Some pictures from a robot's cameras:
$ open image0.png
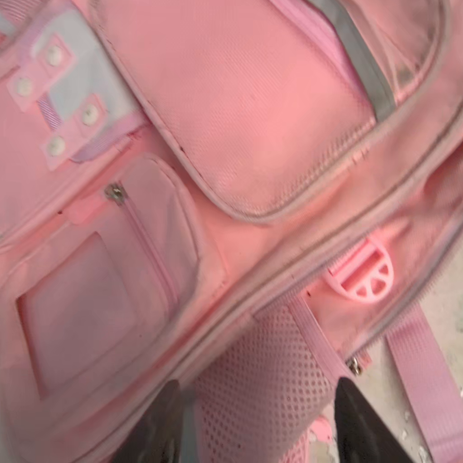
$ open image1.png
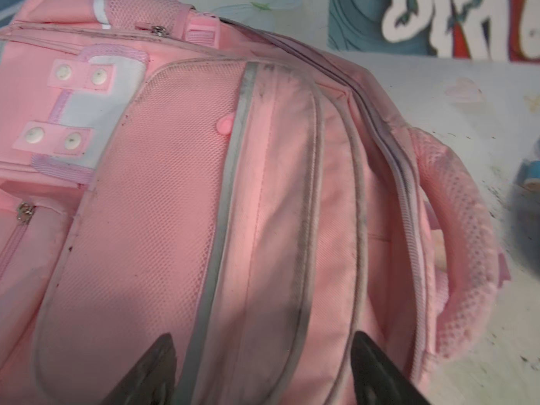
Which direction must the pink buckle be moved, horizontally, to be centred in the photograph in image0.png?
Left

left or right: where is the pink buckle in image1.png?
Left

